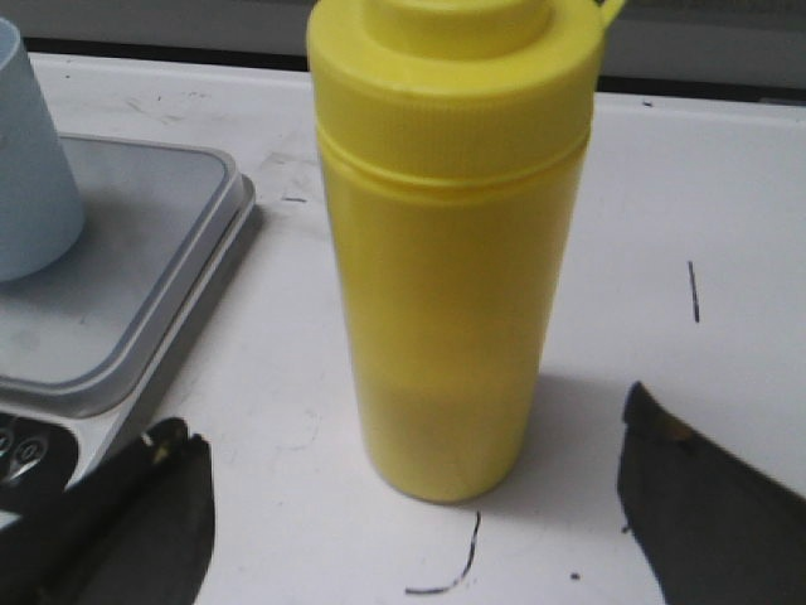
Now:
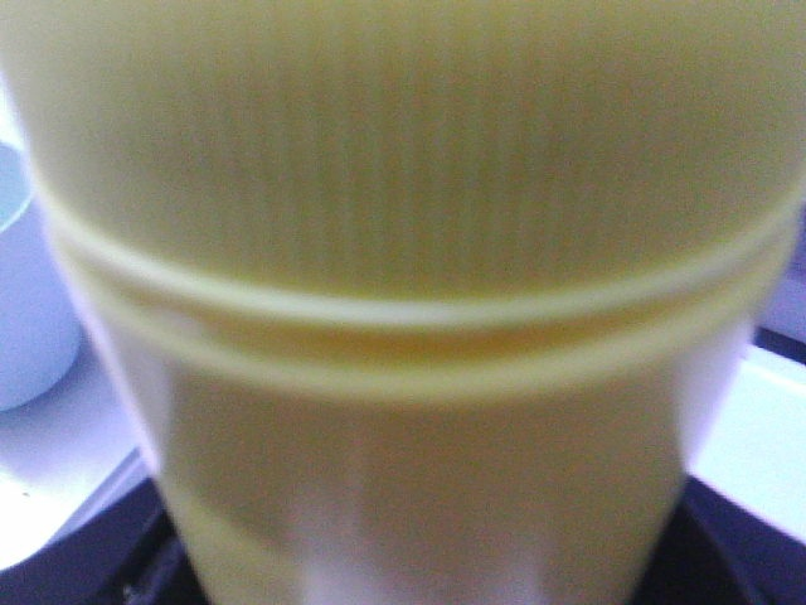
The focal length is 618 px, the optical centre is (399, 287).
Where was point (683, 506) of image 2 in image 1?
on the gripper
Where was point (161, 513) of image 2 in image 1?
on the gripper
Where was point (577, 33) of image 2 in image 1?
out of view
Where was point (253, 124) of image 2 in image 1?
out of view
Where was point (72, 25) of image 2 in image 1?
out of view
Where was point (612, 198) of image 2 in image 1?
out of view
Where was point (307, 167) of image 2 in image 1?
out of view
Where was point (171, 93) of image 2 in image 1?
out of view
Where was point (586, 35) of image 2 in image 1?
out of view
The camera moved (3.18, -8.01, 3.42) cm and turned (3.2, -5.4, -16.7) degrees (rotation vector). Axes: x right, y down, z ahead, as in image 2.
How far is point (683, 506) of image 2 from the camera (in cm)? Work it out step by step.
Same point in image 1: it moves with the camera, so can't triangulate
Estimated depth ≈ 6.6 cm
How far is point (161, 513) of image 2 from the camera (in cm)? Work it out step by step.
Same point in image 1: it moves with the camera, so can't triangulate
Estimated depth ≈ 7.5 cm
